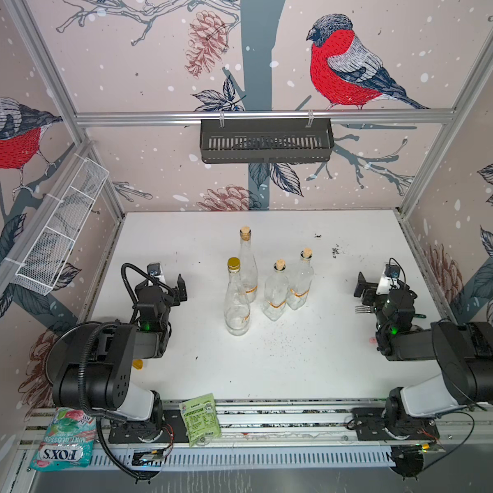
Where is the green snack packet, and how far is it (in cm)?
(200, 418), 74.8 cm
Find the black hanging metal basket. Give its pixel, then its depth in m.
(222, 141), 0.952 m
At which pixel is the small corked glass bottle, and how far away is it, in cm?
(274, 304), 85.0 cm
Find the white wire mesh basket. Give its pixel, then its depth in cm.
(38, 274), 72.8 cm
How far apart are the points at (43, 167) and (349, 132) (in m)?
0.955
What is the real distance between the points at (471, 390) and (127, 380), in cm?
52.7
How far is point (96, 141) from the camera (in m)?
1.016
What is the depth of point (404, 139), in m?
1.026
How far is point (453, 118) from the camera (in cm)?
93.5
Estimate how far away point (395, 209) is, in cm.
126.5
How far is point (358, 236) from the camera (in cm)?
115.2
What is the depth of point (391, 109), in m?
0.955
